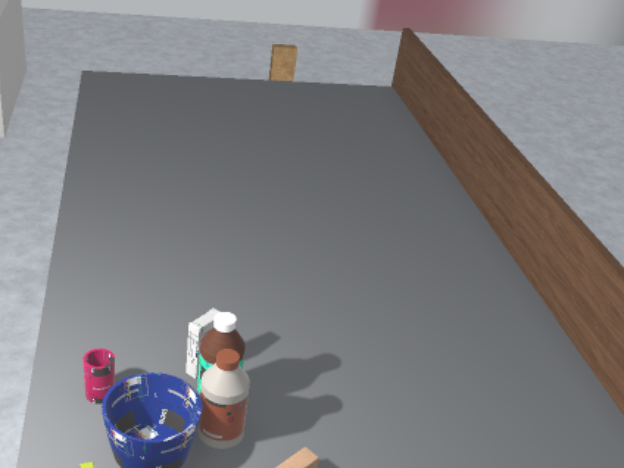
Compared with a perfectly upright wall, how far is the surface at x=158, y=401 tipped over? About 10°.
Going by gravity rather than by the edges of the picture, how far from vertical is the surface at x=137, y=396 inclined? About 9°.
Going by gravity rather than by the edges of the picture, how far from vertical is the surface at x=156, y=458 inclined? About 10°.
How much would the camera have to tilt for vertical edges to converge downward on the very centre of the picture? About 60°.
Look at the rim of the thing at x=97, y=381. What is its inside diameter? About 36 mm.
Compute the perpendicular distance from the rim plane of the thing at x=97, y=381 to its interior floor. About 64 mm.
